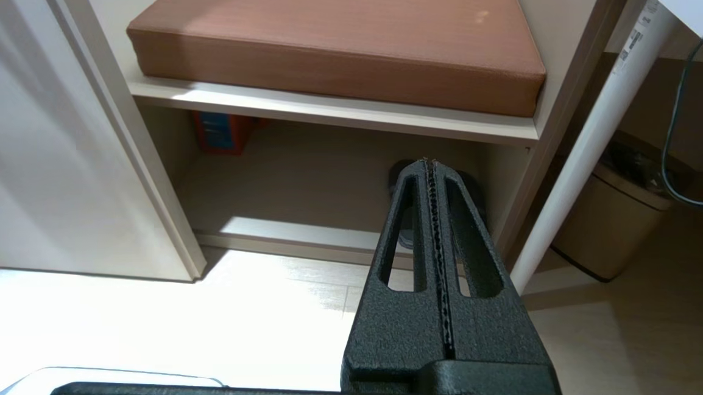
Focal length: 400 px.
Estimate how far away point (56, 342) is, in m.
0.776
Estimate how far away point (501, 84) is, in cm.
64.9
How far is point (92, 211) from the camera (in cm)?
73.2
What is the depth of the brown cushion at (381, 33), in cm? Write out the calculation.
Actual size ~ 67.5 cm
Opposite edges: (148, 8), (536, 50)
Size in pixels = sqrt((536 - 148)**2 + (50 - 8)**2) = 390 px
Depth = focal length * actual size / size in pixels = 400 * 67.5 / 390 = 69.2 cm
